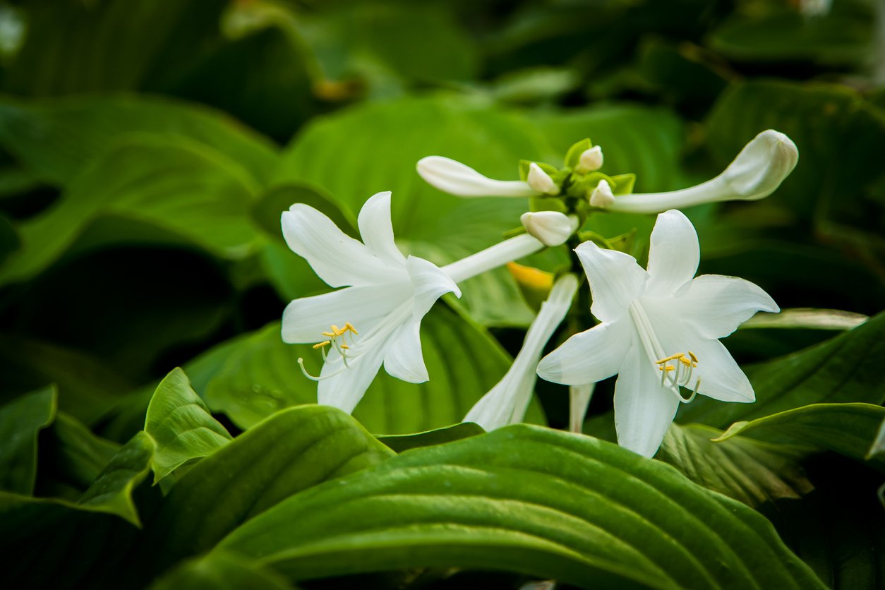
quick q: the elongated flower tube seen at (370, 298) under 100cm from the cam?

Yes.

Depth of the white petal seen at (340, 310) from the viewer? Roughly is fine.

41cm.

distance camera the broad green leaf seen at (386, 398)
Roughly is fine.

45cm.

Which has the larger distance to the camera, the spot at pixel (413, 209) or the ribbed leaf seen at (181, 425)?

The spot at pixel (413, 209).

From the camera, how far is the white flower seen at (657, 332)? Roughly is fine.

38cm.

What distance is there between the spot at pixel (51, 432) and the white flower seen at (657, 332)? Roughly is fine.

25cm.

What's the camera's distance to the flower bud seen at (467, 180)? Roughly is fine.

42cm.

